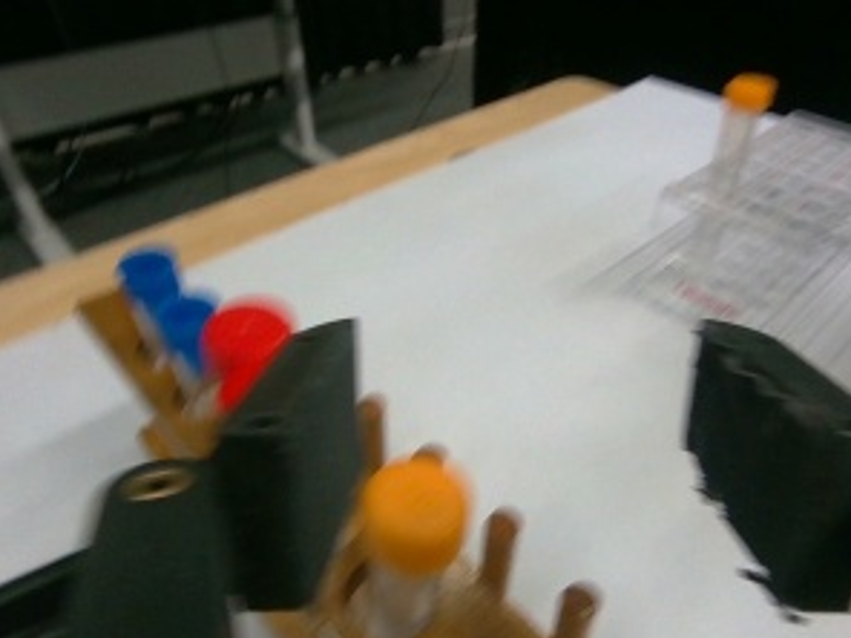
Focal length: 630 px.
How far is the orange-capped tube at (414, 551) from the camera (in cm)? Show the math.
Physical size ≈ 1.7 cm
Edges: (369, 551), (458, 551)
Size in pixels = 458 − 369 = 89 px
Depth = focal length × physical size / size in pixels = 630 × 1.7 / 89 = 12.0 cm
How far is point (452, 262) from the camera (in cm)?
40.1
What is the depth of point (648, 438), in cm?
29.5
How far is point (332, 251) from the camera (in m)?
0.409
